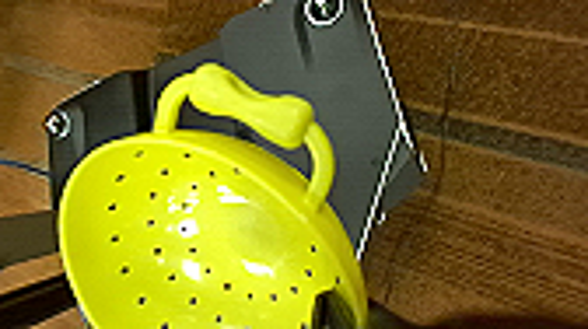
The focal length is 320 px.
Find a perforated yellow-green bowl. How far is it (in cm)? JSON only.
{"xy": [204, 246], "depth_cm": 15.0}
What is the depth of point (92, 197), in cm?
13.3
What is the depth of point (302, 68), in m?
0.455
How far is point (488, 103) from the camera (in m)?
0.640
